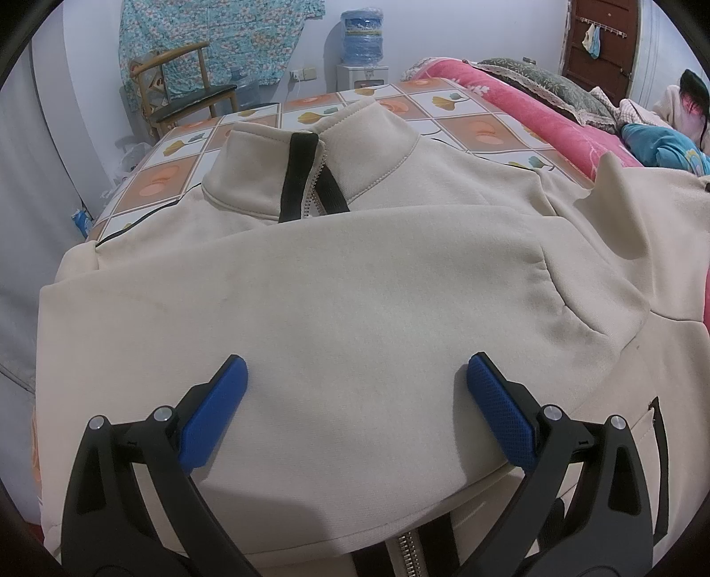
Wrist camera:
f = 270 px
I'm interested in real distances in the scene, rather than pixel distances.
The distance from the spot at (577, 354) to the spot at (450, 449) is 8.5 cm.
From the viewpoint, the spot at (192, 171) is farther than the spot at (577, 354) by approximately 13.3 cm.
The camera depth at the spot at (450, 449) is 8.7 cm.
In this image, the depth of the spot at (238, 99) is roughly 125.7 cm.
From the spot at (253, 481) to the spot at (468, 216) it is 16.2 cm.
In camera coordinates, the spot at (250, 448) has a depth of 8.7 cm.
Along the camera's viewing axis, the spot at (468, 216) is 13.9 cm out.
